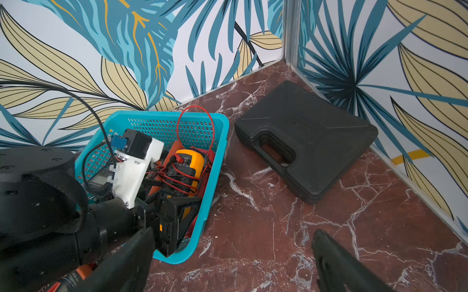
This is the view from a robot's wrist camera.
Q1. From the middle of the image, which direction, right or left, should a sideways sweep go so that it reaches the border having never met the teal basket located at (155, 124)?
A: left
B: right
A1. B

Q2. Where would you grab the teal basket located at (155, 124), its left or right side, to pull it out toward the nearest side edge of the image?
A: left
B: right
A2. A

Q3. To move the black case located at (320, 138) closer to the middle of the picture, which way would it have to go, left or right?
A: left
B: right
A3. A

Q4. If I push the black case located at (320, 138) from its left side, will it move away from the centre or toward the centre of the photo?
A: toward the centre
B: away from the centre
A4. B

